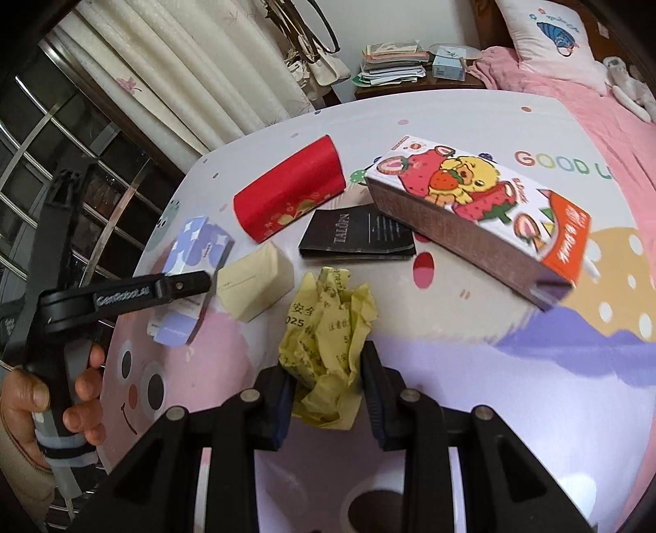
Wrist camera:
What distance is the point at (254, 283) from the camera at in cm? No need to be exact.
17

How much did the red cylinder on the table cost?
Can't tell from the photo.

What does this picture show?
A black two-jawed gripper is positioned around a crumpled piece of yellow paper on a cartoon-patterned table in a bedroom.

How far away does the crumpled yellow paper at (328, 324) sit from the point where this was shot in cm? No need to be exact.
10

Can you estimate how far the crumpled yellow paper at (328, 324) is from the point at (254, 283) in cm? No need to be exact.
9

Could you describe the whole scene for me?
A black gripper reaches over a table with a colorful cartoon-patterned cover, where crumpled yellow paper, a red cylinder, a black packet, a pale block and a printed box are lying. A hand holds a black handle at the left. Behind the table are a pale curtain, a stack of papers on a small wooden stand and a bed with pink bedding.

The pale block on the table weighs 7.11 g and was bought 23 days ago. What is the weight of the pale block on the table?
The pale block weighs 7.11 g.

